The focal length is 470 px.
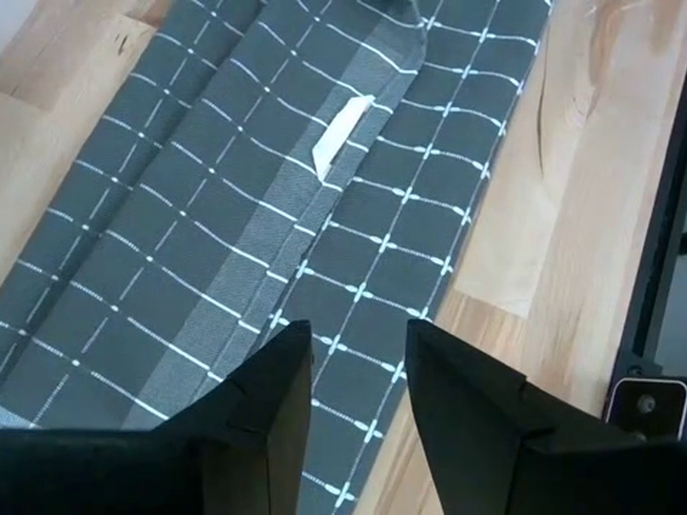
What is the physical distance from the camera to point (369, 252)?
26.3 cm

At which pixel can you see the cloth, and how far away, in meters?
[199, 245], 0.253 meters

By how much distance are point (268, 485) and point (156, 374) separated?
7.59 inches

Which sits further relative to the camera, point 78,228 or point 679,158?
point 679,158

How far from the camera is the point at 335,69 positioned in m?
0.294

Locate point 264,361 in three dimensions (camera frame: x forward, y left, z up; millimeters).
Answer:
(80, 14, -18)

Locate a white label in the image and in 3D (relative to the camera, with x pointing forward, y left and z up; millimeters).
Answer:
(341, 132), at (285, 2, 76)

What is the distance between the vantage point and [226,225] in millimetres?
258

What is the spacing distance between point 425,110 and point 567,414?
0.841ft

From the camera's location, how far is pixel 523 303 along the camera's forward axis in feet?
0.917

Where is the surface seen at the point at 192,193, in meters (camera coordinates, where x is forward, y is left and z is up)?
(0.259, 0.087, 0.036)

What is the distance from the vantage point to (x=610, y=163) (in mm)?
314

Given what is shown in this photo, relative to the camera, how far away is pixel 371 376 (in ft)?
0.784

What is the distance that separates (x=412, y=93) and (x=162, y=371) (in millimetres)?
223

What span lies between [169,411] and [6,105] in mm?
218

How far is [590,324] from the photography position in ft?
0.924

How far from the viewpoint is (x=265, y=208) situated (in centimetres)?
26.5

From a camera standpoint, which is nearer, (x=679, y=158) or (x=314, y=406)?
(x=314, y=406)
